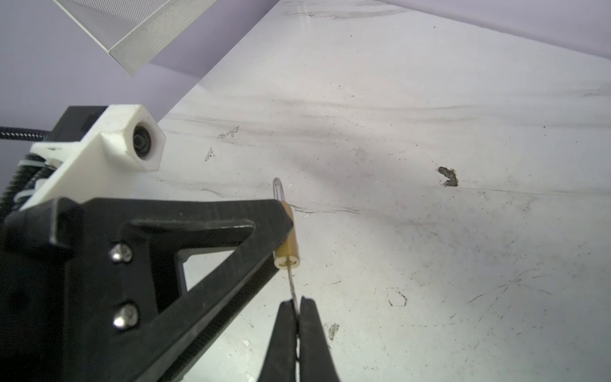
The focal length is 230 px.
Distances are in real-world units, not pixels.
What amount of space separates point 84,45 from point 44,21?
0.052 meters

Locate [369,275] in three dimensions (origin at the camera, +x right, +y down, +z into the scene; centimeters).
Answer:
(8.1, 10.0, 30.9)

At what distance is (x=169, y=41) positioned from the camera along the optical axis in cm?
36.1

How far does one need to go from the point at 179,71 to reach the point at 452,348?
656mm

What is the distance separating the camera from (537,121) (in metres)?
0.337

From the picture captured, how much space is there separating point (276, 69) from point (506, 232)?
0.456 metres

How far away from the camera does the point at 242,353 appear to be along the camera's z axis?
305mm

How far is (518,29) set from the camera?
1.325 feet

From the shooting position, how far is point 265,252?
0.308 feet

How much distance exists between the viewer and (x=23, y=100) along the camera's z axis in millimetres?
357

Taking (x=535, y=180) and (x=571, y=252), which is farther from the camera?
(x=535, y=180)

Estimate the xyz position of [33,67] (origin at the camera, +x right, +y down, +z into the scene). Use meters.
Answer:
(-0.435, -0.185, 0.345)

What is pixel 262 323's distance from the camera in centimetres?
31.3

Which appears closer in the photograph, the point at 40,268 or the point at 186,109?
the point at 40,268

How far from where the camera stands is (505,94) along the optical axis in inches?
14.17

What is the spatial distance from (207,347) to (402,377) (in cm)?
25.1

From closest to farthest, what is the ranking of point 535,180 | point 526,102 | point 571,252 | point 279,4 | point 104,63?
point 571,252 → point 535,180 → point 526,102 → point 104,63 → point 279,4
